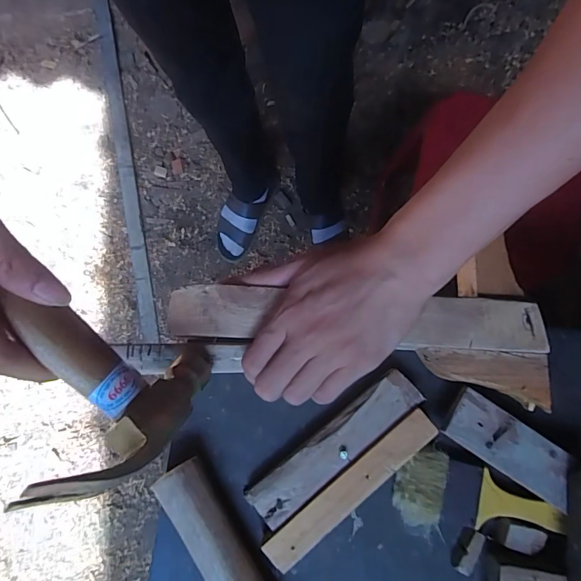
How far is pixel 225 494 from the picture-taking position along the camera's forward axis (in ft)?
1.020

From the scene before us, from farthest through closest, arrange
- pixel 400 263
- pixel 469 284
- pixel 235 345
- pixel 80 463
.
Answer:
pixel 80 463 → pixel 469 284 → pixel 235 345 → pixel 400 263

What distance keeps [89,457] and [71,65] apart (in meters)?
1.170

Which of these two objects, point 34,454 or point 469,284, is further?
point 34,454

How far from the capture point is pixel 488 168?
21.8 centimetres

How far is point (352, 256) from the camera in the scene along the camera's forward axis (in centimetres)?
27.7

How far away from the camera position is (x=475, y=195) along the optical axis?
22.9cm

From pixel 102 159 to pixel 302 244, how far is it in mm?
649

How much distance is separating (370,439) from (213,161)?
1.040m

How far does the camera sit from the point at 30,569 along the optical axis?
1072 mm

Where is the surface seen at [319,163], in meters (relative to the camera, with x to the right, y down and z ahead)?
(0.054, -0.241, 0.779)

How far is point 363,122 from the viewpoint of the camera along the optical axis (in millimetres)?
1150

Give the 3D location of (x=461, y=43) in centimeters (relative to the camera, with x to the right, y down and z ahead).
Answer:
(51.0, -73.5, 122.3)

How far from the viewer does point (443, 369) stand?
0.302 m

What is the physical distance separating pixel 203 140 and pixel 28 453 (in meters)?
0.979

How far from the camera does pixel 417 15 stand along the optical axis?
4.134 feet

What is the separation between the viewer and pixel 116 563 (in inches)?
41.88

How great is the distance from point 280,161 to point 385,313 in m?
0.978

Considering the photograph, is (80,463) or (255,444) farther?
(80,463)

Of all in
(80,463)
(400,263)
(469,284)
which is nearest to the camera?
(400,263)

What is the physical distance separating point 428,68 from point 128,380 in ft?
4.268

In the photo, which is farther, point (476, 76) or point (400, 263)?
point (476, 76)

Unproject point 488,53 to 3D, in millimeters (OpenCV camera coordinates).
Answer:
(579, -694, 1200)
